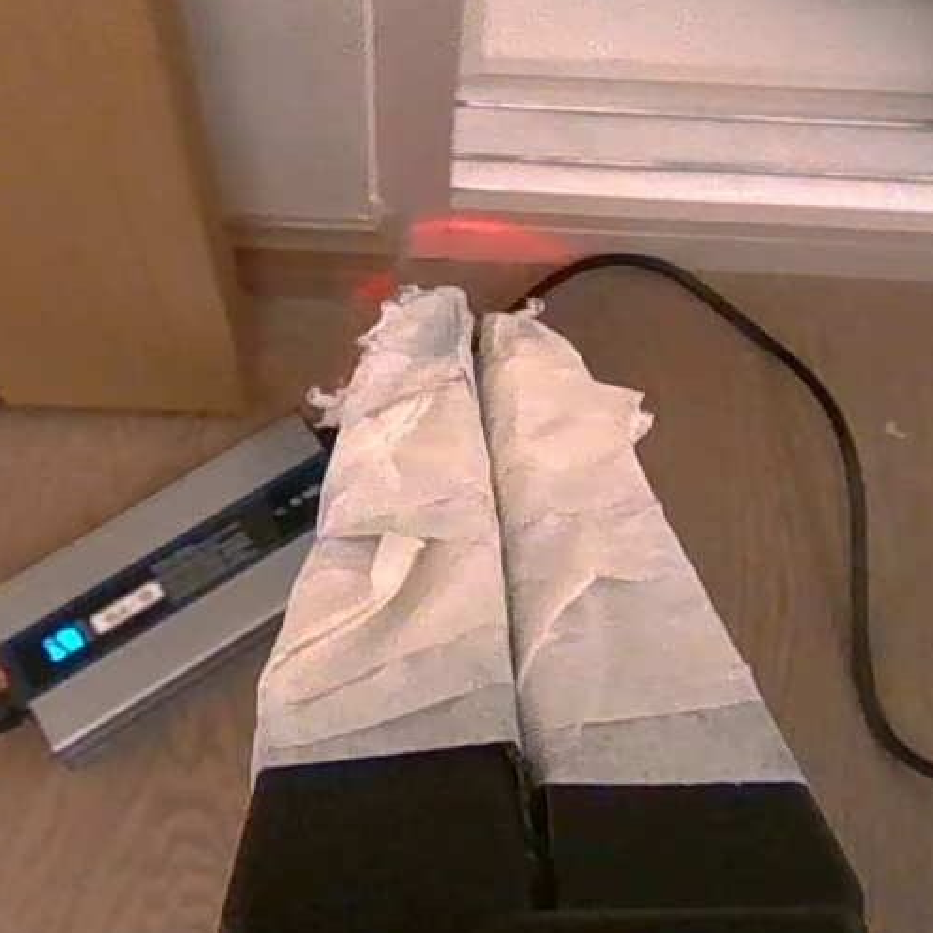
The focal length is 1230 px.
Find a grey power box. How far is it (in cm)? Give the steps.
Position in the image: (163, 590)
Edge pixels: (133, 505), (224, 655)
Span in the image = √((224 − 133)² + (655 − 505)²) = 175 px
True span ≈ 10.3 cm
Depth = focal length × true span ÷ span in the image = 1230 × 10.3 ÷ 175 = 72.4 cm
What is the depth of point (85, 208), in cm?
58.1
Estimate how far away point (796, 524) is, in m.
0.760
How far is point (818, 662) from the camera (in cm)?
72.2
